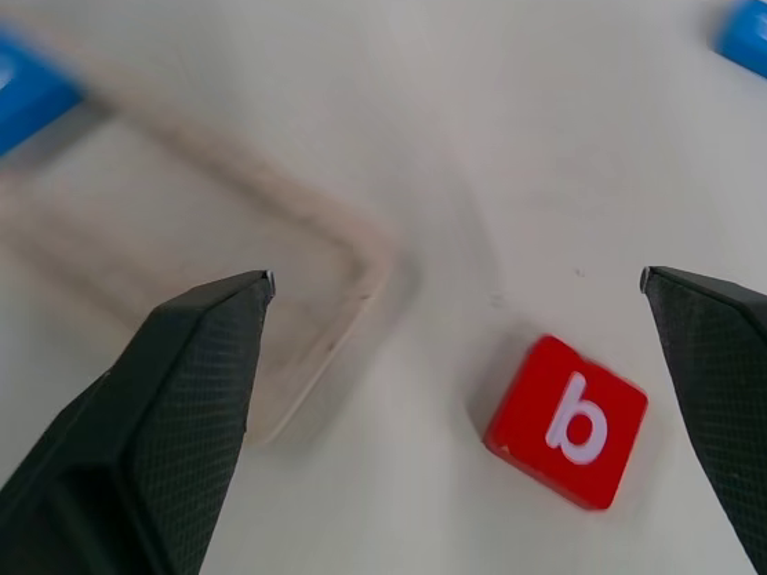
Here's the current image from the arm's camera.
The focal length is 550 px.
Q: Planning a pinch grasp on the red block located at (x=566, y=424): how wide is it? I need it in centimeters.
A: It measures about 3.2 cm.
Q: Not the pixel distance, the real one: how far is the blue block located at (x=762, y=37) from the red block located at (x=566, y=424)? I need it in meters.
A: Straight line: 0.168 m.
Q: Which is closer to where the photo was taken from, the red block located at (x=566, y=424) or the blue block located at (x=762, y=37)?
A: That's the red block.
